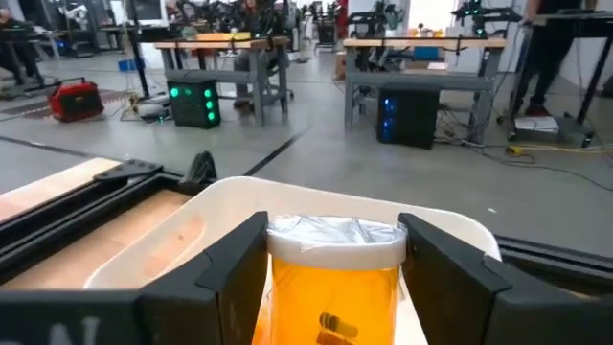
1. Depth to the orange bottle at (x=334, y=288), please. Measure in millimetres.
89 mm.
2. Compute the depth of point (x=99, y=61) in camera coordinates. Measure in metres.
5.133 m.
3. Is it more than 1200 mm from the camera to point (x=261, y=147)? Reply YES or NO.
YES.
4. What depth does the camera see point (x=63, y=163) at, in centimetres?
243.7 cm.
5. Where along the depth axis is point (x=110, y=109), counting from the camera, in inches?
145.0 in.
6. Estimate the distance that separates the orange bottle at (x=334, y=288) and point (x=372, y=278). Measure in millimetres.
11 mm.
